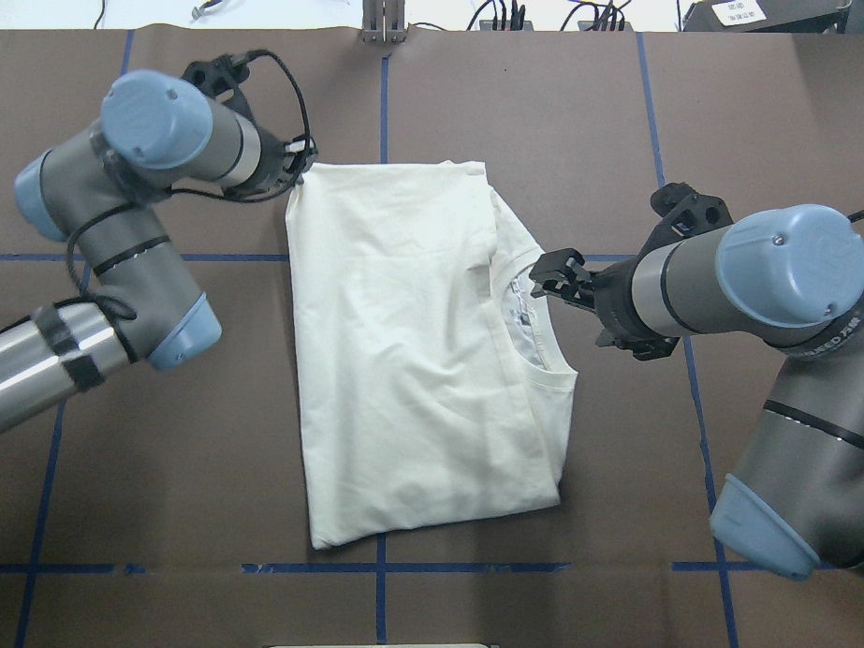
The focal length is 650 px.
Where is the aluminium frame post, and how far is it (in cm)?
(383, 21), 98.7 cm
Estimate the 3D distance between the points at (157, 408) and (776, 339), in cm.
68.0
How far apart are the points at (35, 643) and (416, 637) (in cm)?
42.2
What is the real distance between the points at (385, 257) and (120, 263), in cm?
39.4
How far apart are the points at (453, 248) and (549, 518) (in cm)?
37.2
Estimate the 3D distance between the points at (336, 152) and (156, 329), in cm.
47.7
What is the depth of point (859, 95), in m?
0.999
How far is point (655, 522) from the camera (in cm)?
78.2
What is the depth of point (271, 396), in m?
0.827
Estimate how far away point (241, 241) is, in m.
0.902
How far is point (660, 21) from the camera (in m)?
1.197
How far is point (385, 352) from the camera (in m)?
0.826
